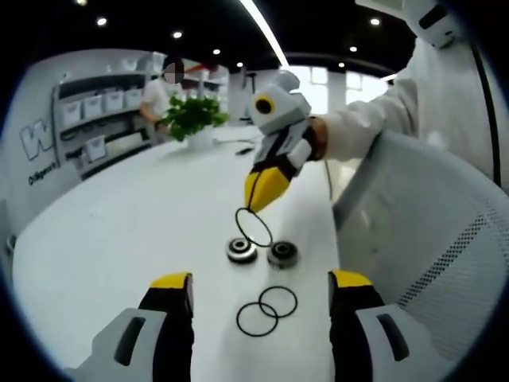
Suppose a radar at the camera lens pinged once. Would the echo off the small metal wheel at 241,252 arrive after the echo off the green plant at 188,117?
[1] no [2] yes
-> [1]
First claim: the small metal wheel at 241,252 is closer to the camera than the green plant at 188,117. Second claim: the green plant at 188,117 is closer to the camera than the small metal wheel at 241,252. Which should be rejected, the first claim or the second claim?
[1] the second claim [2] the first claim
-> [1]
